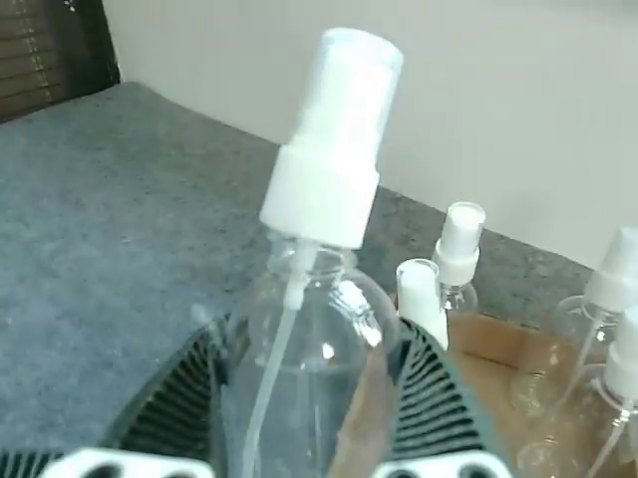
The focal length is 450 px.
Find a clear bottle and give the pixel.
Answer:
[299,329]

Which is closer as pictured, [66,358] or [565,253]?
[66,358]

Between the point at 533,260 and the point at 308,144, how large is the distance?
0.366 metres

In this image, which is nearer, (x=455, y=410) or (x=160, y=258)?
(x=455, y=410)

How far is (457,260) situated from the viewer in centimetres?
22.5

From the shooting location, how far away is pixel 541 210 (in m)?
0.401

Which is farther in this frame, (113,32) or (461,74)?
(113,32)

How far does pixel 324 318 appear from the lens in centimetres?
10.0

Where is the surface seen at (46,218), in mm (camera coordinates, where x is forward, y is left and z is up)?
(427, 269, 20)

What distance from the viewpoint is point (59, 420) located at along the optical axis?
28.3cm

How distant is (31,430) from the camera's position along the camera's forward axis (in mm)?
277

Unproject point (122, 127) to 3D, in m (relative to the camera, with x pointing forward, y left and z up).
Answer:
(0.561, 0.259, 0.139)

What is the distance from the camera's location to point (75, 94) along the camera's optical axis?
68.1cm

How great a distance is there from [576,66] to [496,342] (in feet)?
0.686

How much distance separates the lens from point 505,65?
35.8cm

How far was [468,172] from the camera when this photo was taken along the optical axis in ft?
1.392

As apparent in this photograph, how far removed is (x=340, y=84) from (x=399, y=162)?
1.239 feet

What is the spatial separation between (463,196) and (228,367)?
1.240 ft
